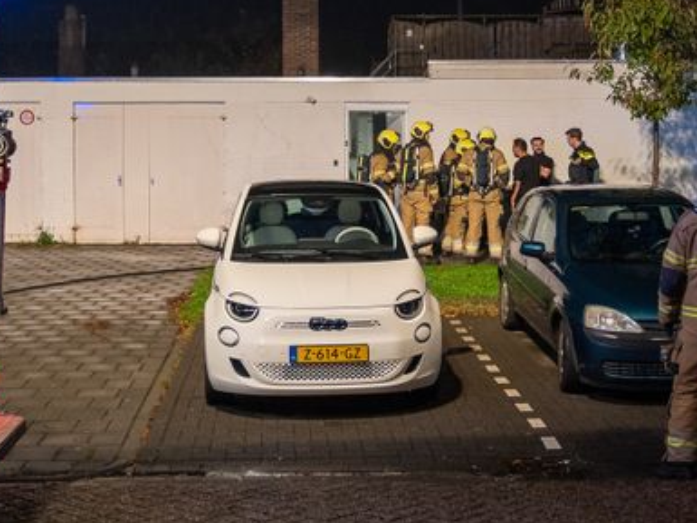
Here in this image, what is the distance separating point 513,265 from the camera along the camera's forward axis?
11240 mm

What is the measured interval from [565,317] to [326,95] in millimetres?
12213

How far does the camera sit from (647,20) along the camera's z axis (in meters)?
15.6

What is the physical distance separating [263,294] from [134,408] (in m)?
1.36

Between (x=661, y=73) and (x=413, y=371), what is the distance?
952 cm

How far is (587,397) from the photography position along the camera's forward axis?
8.83 metres

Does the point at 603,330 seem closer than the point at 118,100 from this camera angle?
Yes

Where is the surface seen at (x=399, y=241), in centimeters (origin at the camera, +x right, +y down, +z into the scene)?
(41, -16, 909)

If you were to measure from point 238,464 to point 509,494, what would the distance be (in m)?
1.75

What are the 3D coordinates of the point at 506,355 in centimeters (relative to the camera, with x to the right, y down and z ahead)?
(148, 88, 1055)

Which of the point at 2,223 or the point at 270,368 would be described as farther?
the point at 270,368

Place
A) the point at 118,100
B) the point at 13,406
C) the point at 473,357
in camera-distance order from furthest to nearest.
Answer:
the point at 118,100
the point at 473,357
the point at 13,406

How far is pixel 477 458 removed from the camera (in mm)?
7178

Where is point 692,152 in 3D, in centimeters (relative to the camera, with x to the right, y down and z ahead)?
(619, -195, 1996)

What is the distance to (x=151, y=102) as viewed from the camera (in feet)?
66.9

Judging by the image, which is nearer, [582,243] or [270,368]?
[270,368]

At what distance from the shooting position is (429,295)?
8.48 m

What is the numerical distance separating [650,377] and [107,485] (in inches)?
157

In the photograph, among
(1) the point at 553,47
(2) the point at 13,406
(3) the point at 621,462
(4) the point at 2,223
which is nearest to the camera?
(4) the point at 2,223

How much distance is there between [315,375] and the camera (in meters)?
7.92

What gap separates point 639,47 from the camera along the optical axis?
15962 millimetres

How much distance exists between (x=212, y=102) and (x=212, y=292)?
12.3 m

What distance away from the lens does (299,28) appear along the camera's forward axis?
79.8ft
